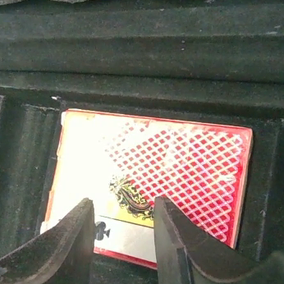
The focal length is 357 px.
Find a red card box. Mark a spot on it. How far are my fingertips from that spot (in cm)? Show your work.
Where the fingertips would meet: pixel (124, 202), depth ≈ 14.9 cm
Red card box: pixel (175, 158), depth ≈ 15.4 cm
Ahead = object depth - fingertip depth = 15.4 - 14.9 = 0.5 cm
Right of the fingertips ≈ 2.2 cm
Down from the fingertips ≈ -1.9 cm
Total distance = sqrt(ahead^2 + right^2 + down^2) = sqrt(0.5^2 + 2.2^2 + (-1.9)^2) = 2.9 cm
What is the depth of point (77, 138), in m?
0.17
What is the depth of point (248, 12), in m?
0.12
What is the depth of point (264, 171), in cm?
14.5
